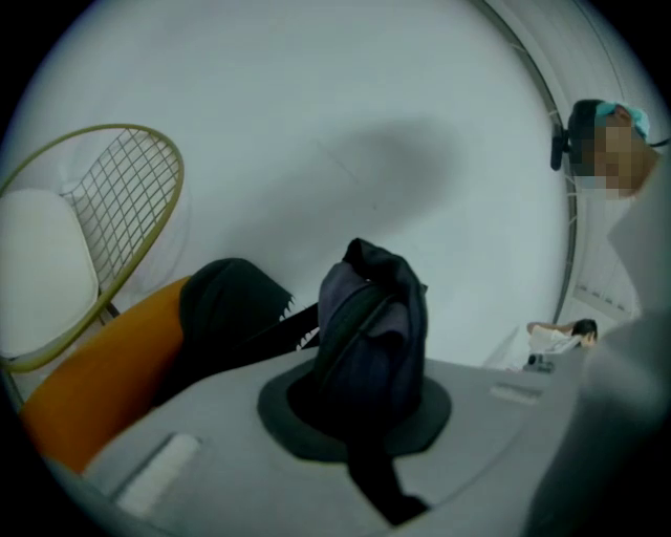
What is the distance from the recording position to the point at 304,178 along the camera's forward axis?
0.311 meters

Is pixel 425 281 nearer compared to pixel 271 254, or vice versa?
pixel 271 254

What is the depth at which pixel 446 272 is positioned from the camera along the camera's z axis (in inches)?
18.35

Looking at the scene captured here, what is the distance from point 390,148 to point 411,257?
292 mm

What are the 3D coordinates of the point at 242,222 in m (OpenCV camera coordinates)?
(-0.213, -0.100, 0.311)

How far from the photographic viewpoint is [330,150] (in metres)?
0.301

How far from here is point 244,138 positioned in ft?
0.829

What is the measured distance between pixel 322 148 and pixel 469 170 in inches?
17.92

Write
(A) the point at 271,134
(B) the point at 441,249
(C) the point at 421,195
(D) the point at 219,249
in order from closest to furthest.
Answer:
(A) the point at 271,134, (D) the point at 219,249, (C) the point at 421,195, (B) the point at 441,249

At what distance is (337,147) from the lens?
301mm

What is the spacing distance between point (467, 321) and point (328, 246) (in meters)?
0.629

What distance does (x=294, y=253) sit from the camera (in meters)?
0.360

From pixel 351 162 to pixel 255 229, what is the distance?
0.264 meters

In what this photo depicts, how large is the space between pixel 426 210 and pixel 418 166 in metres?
0.119

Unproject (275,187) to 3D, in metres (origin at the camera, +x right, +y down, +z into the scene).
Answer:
(-0.137, -0.174, 0.304)

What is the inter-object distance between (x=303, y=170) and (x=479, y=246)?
626mm

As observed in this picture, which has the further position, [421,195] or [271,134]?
[421,195]

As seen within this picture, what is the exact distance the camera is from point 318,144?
11.45 inches

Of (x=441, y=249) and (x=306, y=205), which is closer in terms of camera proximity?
(x=306, y=205)

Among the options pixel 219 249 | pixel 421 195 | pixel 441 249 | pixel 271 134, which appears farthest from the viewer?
pixel 441 249

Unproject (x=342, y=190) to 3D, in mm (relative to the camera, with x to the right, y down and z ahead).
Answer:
(7, -176, 336)

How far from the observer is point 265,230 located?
0.329 metres

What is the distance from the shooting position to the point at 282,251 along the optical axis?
35.2 centimetres
